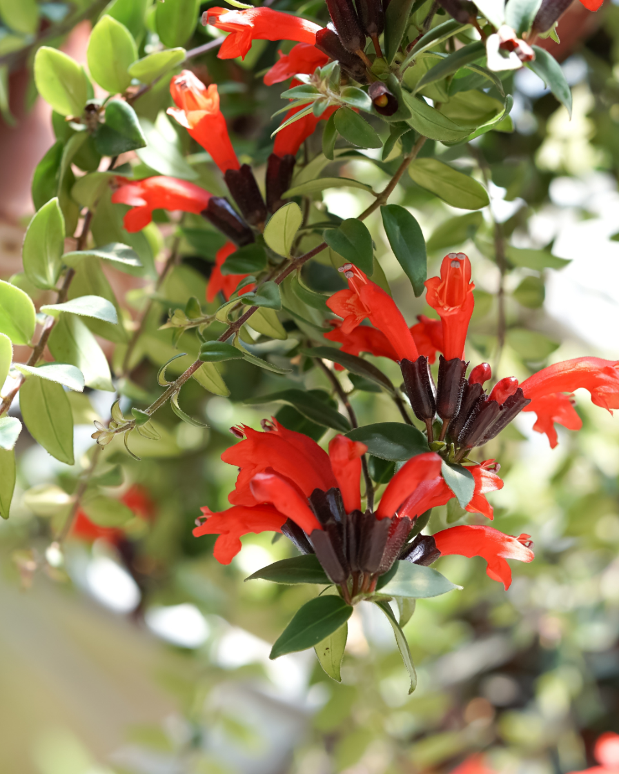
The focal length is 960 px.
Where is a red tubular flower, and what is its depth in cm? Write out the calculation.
Position in the image: (256, 28)
Endpoints: (202, 22), (321, 28)
Size in the image = √((321 − 202)² + (28 − 22)²) = 119 px
Physical size ≈ 3.6 cm
Distance = focal length × physical size / size in the image = 960 × 3.6 / 119 = 29.0 cm
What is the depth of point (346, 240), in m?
0.285
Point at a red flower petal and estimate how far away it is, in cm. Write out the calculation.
Position in the image: (486, 548)
Endpoints: (434, 534), (531, 560)
Size in the image = √((531 − 434)² + (560 − 534)²) = 100 px
Physical size ≈ 3.0 cm
Distance = focal length × physical size / size in the image = 960 × 3.0 / 100 = 28.8 cm
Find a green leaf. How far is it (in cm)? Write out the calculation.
Position in the image: (305, 407)
Endpoints: (245, 398), (349, 422)
Size in the image = √((349 − 245)² + (422 − 398)²) = 107 px
Physical size ≈ 3.5 cm
Distance = focal length × physical size / size in the image = 960 × 3.5 / 107 = 31.4 cm
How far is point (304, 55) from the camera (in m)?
0.291
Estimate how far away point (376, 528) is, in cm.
26.8
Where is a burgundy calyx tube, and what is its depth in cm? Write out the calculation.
Position in the image: (419, 387)
Endpoints: (413, 360), (427, 420)
Size in the image = √((427 − 413)² + (420 − 360)²) = 62 px
Physical size ≈ 1.8 cm
Distance = focal length × physical size / size in the image = 960 × 1.8 / 62 = 27.9 cm
